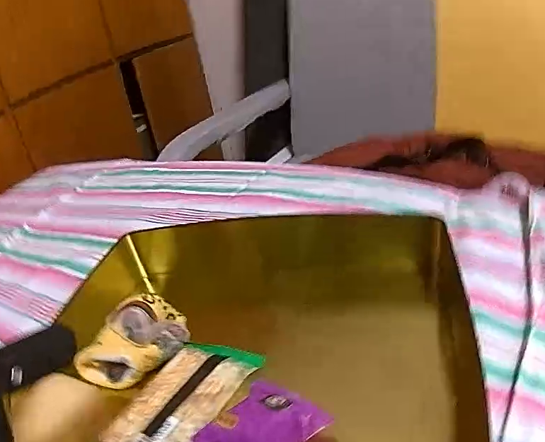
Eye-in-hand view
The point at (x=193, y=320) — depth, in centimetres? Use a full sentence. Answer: From the lens, the point at (x=193, y=320) is about 33.8 centimetres away.
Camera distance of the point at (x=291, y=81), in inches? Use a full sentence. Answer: Seen from the camera, the point at (x=291, y=81) lies at a depth of 42.9 inches.
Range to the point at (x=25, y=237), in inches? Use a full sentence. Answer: Along the camera's viewing axis, the point at (x=25, y=237) is 22.5 inches out.
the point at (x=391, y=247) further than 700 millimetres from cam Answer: Nope.
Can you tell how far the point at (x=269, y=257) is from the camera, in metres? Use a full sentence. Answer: The point at (x=269, y=257) is at a depth of 0.368 metres.
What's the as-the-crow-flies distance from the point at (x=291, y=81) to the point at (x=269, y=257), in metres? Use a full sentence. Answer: The point at (x=269, y=257) lies at a distance from the point at (x=291, y=81) of about 0.825 metres.
